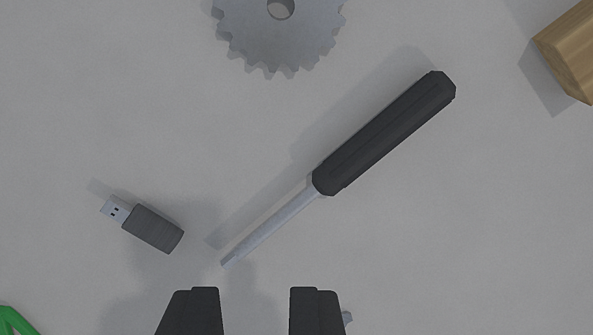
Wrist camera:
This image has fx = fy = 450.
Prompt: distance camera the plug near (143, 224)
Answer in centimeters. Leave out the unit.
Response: 20.9

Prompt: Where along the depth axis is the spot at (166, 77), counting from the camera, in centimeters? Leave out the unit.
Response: 19.2

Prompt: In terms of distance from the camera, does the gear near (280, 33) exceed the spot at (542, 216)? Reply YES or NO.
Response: NO

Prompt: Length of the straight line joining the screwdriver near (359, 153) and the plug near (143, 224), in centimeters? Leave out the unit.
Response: 10.4

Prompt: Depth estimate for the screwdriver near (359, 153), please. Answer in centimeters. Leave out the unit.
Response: 19.1

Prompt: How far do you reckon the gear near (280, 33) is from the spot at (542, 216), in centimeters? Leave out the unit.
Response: 15.7

